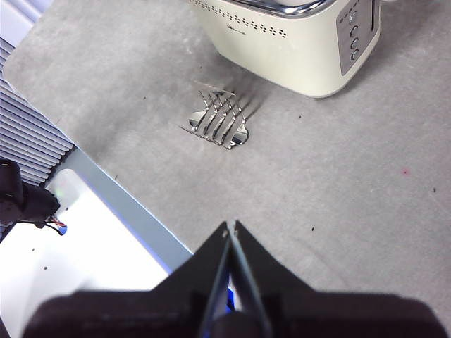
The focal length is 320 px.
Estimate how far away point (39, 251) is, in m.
0.566
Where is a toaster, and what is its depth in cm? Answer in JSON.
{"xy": [307, 46], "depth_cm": 35.0}
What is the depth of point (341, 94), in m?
0.456
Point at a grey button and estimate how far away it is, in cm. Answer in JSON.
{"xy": [354, 29], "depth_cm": 36.1}
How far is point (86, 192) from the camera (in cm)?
57.1
